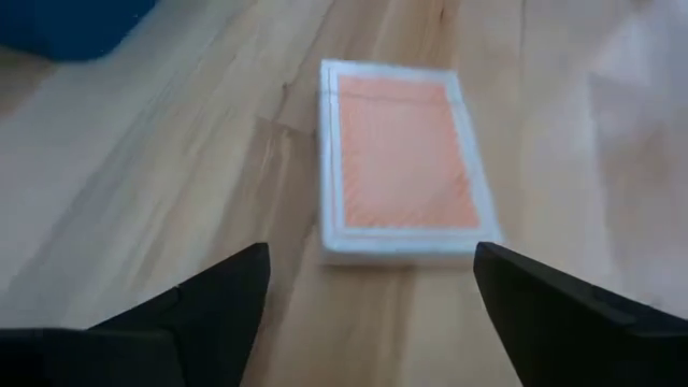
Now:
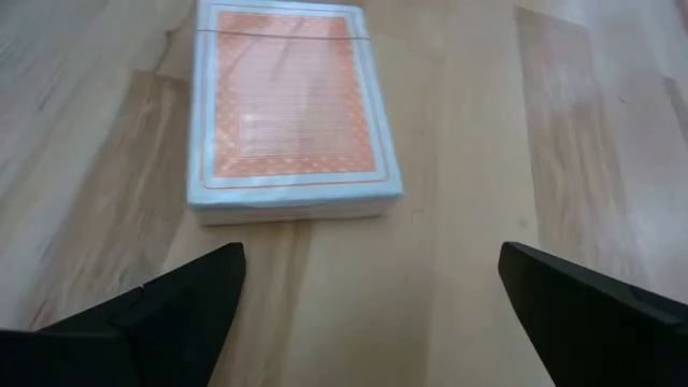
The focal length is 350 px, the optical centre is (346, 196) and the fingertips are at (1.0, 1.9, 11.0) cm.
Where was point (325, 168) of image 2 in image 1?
[434, 223]
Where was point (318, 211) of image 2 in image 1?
[425, 261]
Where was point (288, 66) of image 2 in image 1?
[398, 127]
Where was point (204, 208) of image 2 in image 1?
[337, 254]
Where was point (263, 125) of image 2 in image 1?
[382, 182]
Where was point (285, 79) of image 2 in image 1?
[396, 140]
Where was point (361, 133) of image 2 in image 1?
[464, 193]
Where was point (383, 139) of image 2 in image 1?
[483, 199]
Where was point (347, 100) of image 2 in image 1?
[450, 161]
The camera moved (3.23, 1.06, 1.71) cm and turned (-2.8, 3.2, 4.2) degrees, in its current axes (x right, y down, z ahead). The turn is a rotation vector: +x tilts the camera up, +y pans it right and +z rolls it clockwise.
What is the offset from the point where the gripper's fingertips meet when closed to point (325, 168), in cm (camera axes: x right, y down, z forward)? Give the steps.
Match in image 1: (434, 223)
Lens distortion: small
With the camera's turn undone = (434, 223) rotated by (2.8, -3.2, -4.2) degrees = (414, 200)
Shift in x = 414 - 325 = 89 px
Pixels from centre = 414 - 346 = 68 px
Depth = (focal length * move right - pixels from centre * move ahead) / shift = (350 * 3.23 - 68 * 1.71) / 89 = (1130.5 - 116.28) / 89 = 1014.22 / 89 = 11.4 cm
Right of the camera = (x - centre x) * depth / focal length = (325 - 346) * 11.4 / 350 = -0.7 cm
Down from the camera = (y - centre y) * depth / focal length = (168 - 196) * 11.4 / 350 = -0.9 cm
From the fingertips = (right, down, depth) - fingertips = (-0.7, -0.9, 11.4) - (1.0, 1.9, 11.0) = (-1.7, -2.8, 0.4) cm
Between the fingers? no
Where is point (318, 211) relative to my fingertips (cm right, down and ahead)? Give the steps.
Match in image 1: (425, 261)
Lens distortion: small
With the camera's turn undone = (425, 261) rotated by (2.8, -3.2, -4.2) degrees = (408, 238)
Shift in x = 408 - 318 = 90 px
Pixels from centre = 408 - 346 = 62 px
Depth = (focal length * move right - pixels from centre * move ahead) / shift = (350 * 3.23 - 62 * 1.71) / 90 = (1130.5 - 106.02) / 90 = 1024.48 / 90 = 11.4 cm
Right of the camera = (x - centre x) * depth / focal length = (318 - 346) * 11.4 / 350 = -0.9 cm
Down from the camera = (y - centre y) * depth / focal length = (211 - 196) * 11.4 / 350 = 0.5 cm
From the fingertips = (right, down, depth) - fingertips = (-0.9, 0.5, 11.4) - (1.0, 1.9, 11.0) = (-1.9, -1.4, 0.4) cm
Between the fingers? maybe
